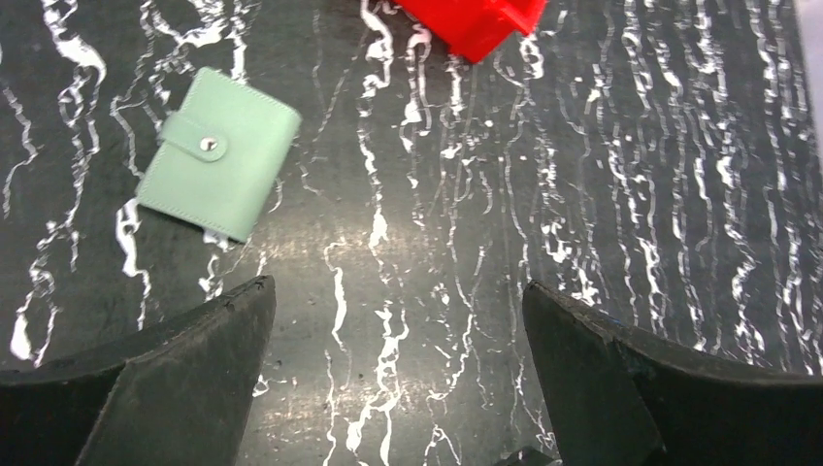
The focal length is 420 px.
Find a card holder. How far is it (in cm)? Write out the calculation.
Pixel: (227, 136)
Edges: (188, 221), (248, 86)
Apparent size = √((248 - 188)² + (221 - 86)²) = 148 px
True size ≈ 10.3 cm
Depth = focal length × true size / apparent size = 420 × 10.3 / 148 = 29.2 cm
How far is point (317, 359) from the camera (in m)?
0.32
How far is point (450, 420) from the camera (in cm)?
35.4
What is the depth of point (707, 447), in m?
0.06
